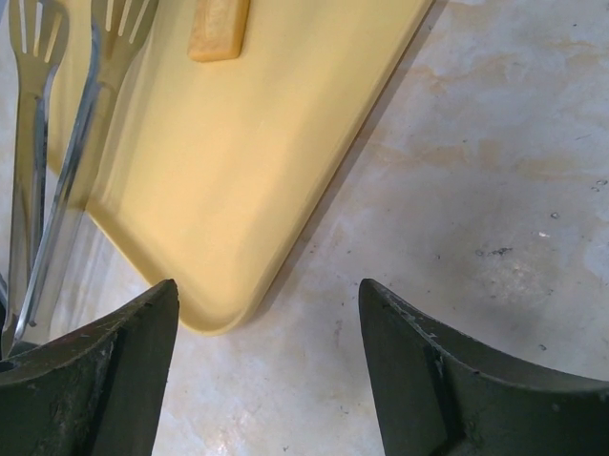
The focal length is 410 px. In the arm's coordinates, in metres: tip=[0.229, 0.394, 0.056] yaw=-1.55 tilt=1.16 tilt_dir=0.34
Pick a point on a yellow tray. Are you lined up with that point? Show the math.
Yellow tray: at (233, 129)
Going straight down, the gripper lands at: (324, 292)
Offset right in the image ≈ -0.048 m
Offset up in the image ≈ 0.086 m
Image right, in the arm's axes = (cos(yaw), sin(yaw)) = (cos(-1.55), sin(-1.55)) = (0.021, -1.000)
Image up, in the arm's axes = (-sin(yaw), cos(yaw)) = (1.000, 0.021)
Move = offset right × image right + offset up × image up = -0.048 × (0.021, -1.000) + 0.086 × (1.000, 0.021) = (0.085, 0.050) m
New position = tip + move = (0.229, 0.394) + (0.085, 0.050) = (0.314, 0.444) m
Length of the move = √(0.085² + 0.050²) = 0.099 m
Lined up (within 0.02 m)? 0.099 ≥ 0.02, so no
